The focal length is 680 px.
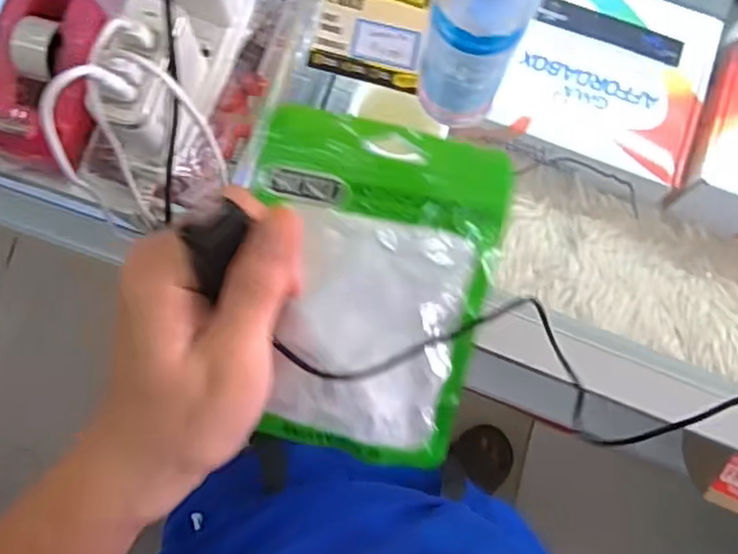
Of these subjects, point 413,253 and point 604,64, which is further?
point 604,64

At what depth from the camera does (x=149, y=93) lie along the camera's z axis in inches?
12.48

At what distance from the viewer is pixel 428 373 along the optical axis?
29.8cm

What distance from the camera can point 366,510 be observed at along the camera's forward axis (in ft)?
1.301

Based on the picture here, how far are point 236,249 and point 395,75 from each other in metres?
0.211

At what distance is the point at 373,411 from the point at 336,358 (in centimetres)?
3.0

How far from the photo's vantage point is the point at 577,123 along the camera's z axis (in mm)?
620

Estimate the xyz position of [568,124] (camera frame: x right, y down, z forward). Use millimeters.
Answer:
(181, -139, 620)

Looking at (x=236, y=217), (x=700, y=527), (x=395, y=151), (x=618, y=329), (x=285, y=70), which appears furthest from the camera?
(x=700, y=527)

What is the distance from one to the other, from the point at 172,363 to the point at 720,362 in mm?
520

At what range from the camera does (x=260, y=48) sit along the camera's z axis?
411 mm

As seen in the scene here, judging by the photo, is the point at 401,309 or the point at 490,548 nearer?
the point at 401,309

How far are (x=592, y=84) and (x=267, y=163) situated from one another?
450 millimetres

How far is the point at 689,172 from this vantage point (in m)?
0.599

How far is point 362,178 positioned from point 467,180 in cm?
4.2

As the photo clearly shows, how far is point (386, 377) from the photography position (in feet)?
0.962

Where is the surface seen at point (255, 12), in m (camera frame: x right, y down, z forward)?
(-0.068, -0.157, 0.407)

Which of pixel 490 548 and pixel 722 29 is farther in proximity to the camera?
pixel 722 29

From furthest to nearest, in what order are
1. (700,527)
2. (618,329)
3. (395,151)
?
(700,527)
(618,329)
(395,151)

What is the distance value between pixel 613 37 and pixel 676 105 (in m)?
0.086

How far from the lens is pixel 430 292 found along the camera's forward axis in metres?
0.283

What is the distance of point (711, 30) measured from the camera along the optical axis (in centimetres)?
65.1

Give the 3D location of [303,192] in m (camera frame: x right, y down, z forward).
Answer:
(-0.026, -0.033, 0.272)
